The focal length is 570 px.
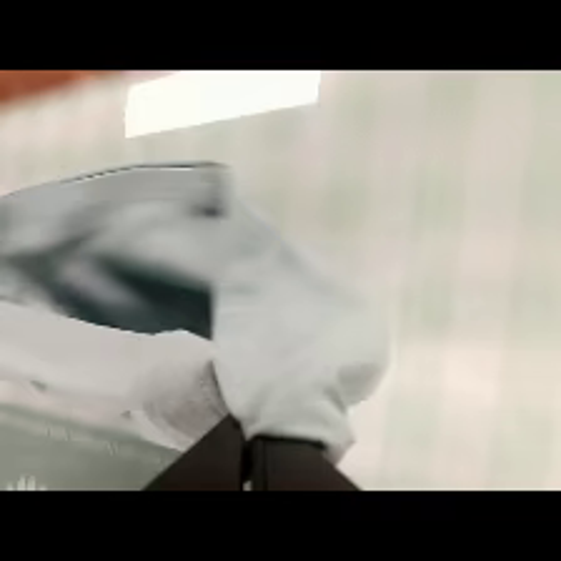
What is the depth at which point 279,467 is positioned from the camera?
0.146 m

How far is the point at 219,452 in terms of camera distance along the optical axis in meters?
0.153

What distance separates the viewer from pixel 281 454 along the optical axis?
0.152m
